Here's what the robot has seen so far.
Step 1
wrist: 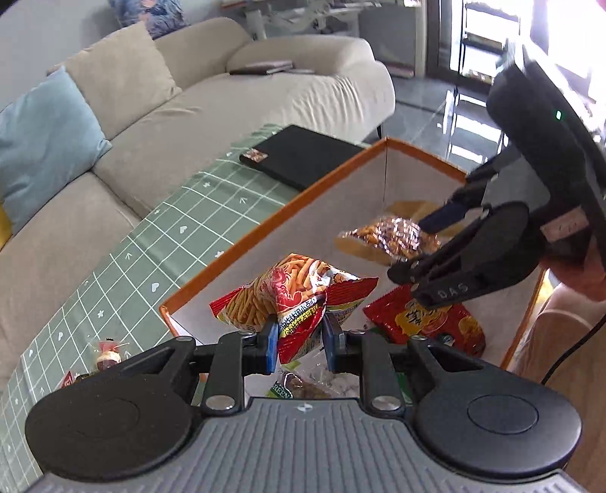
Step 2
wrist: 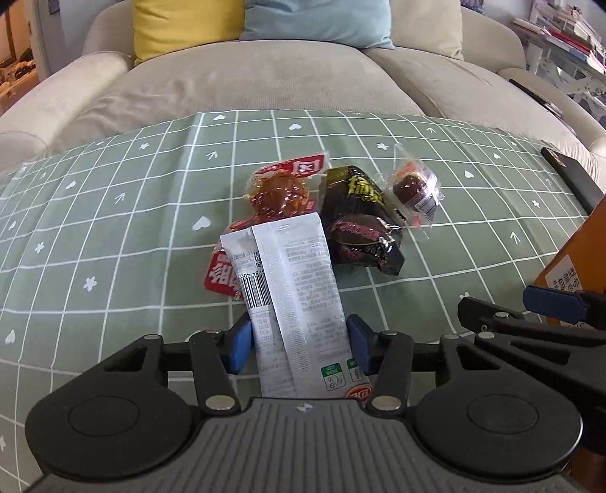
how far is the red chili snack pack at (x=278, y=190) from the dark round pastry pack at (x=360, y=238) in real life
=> 3.1 in
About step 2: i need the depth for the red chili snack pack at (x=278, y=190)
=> 8.4 in
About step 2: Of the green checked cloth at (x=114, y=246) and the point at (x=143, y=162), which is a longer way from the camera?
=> The point at (x=143, y=162)
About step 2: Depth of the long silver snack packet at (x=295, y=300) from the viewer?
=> 5.6 in
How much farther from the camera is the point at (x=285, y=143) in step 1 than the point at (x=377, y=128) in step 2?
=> 6.9 in
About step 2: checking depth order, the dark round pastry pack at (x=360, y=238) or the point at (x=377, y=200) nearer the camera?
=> The dark round pastry pack at (x=360, y=238)
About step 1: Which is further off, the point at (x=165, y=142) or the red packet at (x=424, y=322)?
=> The point at (x=165, y=142)
